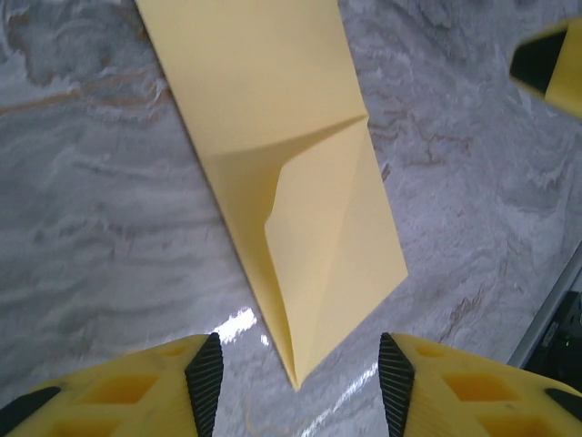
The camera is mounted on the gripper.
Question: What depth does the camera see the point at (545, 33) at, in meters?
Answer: 0.16 m

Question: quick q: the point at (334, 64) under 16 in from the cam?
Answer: yep

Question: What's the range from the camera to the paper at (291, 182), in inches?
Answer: 6 in

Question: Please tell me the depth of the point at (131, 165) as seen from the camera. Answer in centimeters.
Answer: 11 cm

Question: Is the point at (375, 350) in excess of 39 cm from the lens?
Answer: nope

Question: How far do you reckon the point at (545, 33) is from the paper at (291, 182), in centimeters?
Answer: 13 cm

